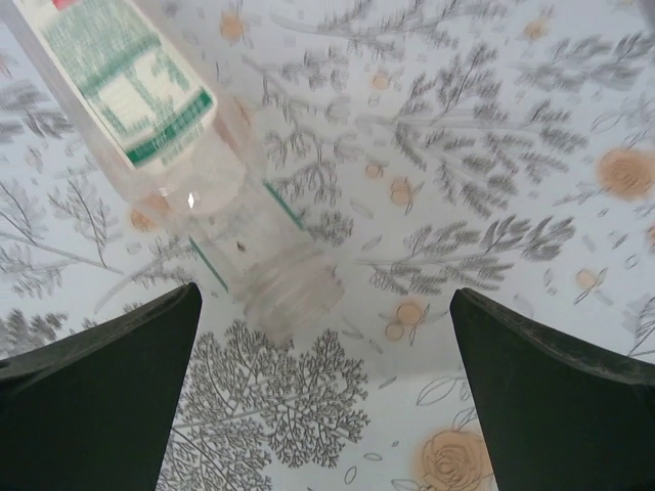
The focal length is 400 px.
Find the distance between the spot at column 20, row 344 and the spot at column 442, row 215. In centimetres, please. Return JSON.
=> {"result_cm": 21.3}
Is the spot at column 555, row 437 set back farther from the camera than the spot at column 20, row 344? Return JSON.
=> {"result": false}
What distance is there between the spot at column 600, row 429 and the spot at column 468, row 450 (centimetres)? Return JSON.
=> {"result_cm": 12.4}
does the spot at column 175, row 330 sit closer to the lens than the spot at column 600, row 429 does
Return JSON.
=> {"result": false}
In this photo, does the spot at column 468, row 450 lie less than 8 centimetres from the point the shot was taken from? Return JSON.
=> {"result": false}
